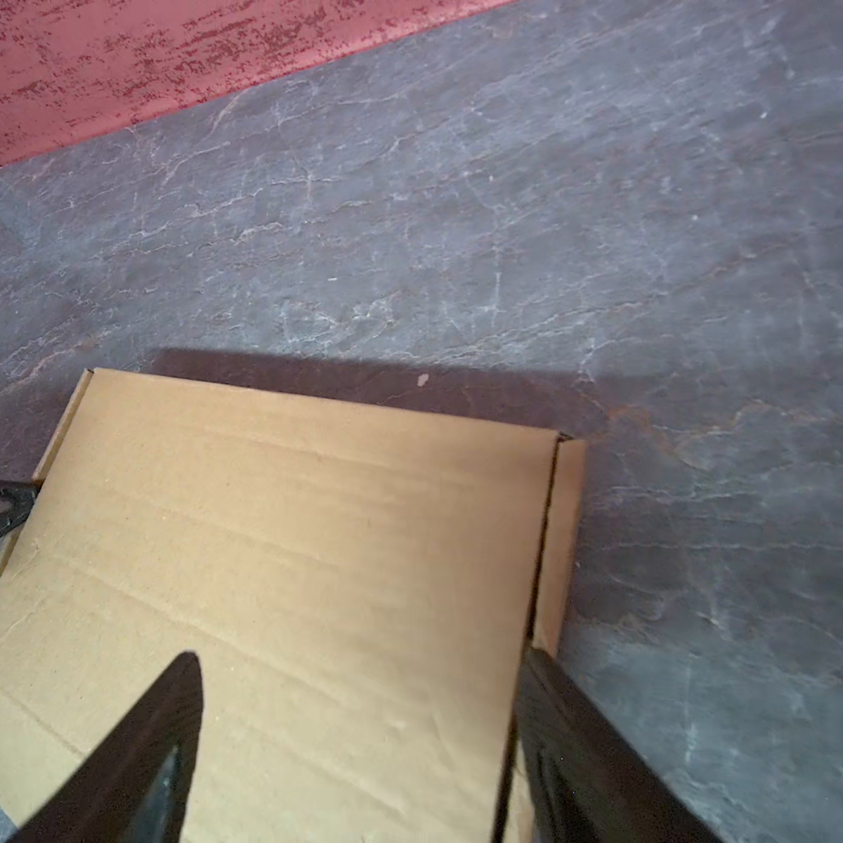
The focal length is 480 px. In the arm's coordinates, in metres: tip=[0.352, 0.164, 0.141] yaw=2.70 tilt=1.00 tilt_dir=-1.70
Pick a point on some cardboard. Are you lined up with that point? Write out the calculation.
Cardboard: at (340, 546)
Spot straight below the gripper: (442, 672)
Gap right in the picture ≈ -0.036 m
Gap up in the picture ≈ 0.041 m
Picture right, in the arm's axes = (cos(yaw), sin(yaw)) = (cos(2.70), sin(2.70)) = (-0.904, 0.427)
Picture up, in the arm's axes = (-sin(yaw), cos(yaw)) = (-0.427, -0.904)
Move = gap right × picture right + gap up × picture up = -0.036 × (-0.904, 0.427) + 0.041 × (-0.427, -0.904) = (0.015, -0.052) m
Goal = tip + move = (0.352, 0.164) + (0.015, -0.052) = (0.367, 0.112) m
Length of the move = √(0.015² + (-0.052)²) = 0.054 m
Lined up (within 0.02 m)? 0.054 ≥ 0.02, so no
